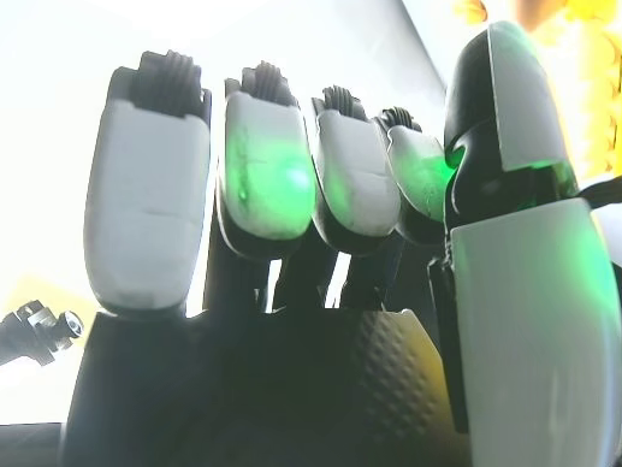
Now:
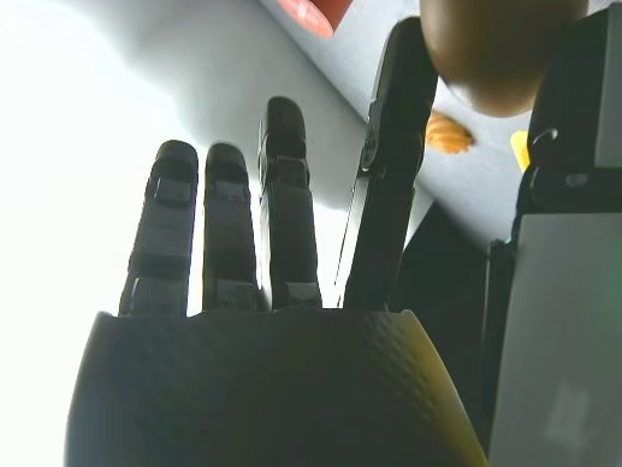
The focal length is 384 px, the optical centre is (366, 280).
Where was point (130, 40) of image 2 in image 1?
out of view
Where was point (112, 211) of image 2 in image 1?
[246, 47]
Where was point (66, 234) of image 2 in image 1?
[216, 56]
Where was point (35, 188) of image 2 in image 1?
[205, 19]
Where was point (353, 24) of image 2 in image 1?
out of view
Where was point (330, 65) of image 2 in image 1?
out of view
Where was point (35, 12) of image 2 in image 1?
out of view
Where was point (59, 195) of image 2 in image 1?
[217, 28]
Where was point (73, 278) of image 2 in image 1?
[213, 89]
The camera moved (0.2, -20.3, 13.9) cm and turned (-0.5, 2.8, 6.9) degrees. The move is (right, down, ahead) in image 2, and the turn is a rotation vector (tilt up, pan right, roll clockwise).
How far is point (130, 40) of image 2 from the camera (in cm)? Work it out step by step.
Match in image 1: out of view, so can't triangulate
Depth by eye ≈ 24.7 cm
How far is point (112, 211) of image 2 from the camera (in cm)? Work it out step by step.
Match in image 1: (246, 47)
Lens distortion: too large to triangulate
Depth by eye ≈ 28.7 cm
